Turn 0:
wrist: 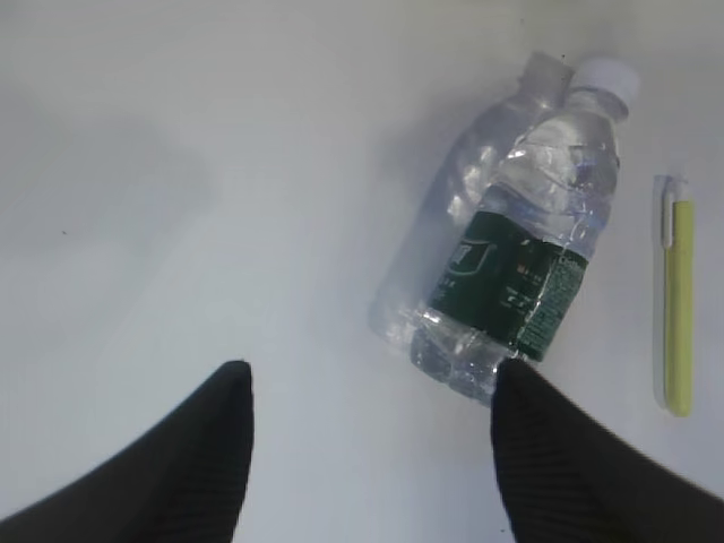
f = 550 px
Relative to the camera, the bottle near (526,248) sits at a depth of 252 mm.
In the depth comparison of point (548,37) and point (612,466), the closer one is point (612,466).
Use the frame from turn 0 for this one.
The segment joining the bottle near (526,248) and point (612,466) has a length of 181 mm.
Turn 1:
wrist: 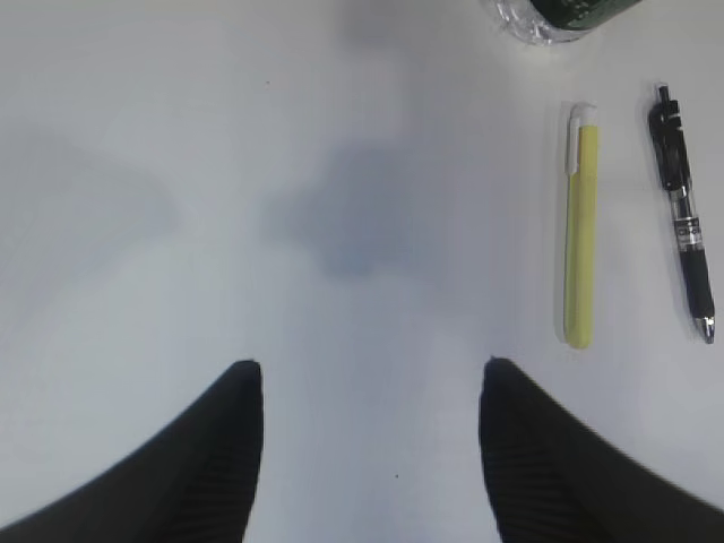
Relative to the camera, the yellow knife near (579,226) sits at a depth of 296 mm.
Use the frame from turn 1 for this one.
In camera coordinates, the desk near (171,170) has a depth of 250 mm.
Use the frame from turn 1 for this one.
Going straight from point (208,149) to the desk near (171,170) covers 19 mm.
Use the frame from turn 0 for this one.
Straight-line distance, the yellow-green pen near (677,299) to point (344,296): 182 mm.
